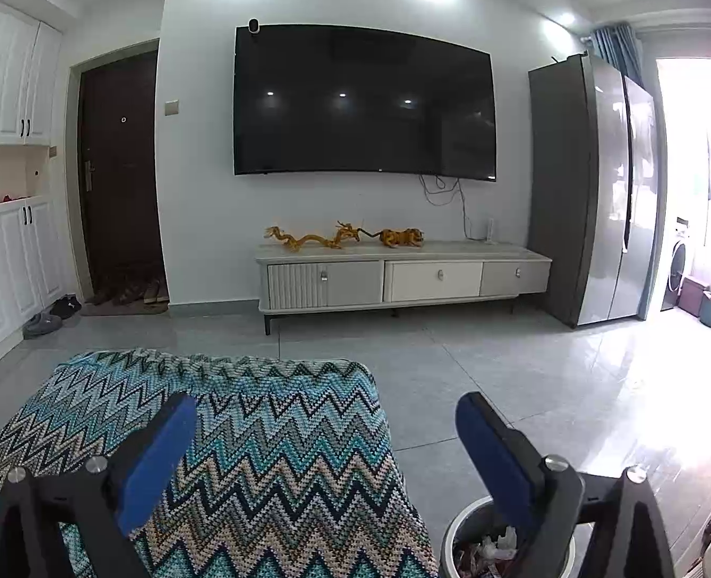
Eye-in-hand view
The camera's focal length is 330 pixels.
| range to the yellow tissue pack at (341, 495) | Not in this picture. |
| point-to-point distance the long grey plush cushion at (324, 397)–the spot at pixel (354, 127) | Not in view. |
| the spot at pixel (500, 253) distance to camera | 1888 mm. |
